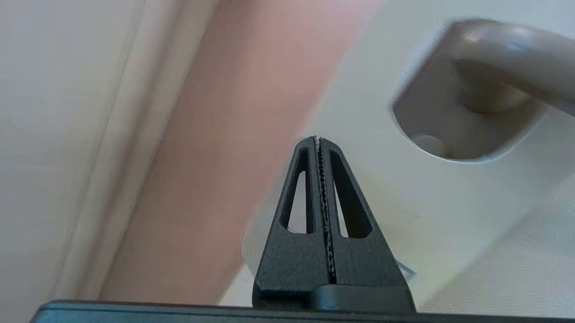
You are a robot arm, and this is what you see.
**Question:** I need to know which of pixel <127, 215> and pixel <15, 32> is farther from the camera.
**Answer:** pixel <127, 215>

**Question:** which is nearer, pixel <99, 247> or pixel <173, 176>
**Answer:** pixel <173, 176>

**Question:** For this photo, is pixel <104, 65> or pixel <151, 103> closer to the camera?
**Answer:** pixel <104, 65>

